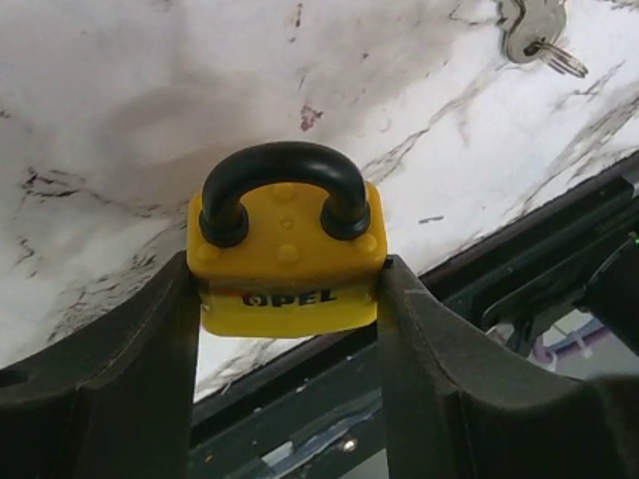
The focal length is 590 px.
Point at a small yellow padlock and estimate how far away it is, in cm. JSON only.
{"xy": [285, 231], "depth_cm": 12.9}
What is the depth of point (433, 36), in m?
0.170
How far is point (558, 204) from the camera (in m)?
0.284
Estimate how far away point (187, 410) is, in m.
0.119
